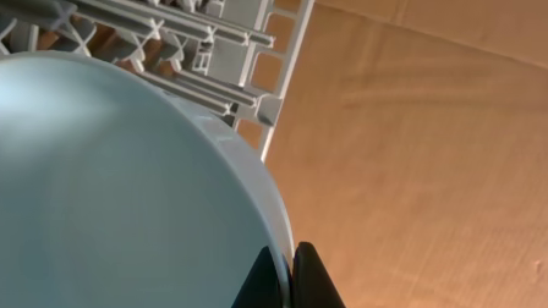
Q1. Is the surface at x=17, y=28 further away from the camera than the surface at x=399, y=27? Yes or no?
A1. No.

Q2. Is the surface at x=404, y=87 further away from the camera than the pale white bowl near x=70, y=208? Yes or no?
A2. Yes.

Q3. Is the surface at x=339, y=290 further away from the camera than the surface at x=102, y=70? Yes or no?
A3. Yes.

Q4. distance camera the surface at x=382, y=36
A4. 45 centimetres.

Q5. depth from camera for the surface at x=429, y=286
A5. 50 centimetres.

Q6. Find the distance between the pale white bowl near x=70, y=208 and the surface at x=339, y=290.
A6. 47 centimetres.

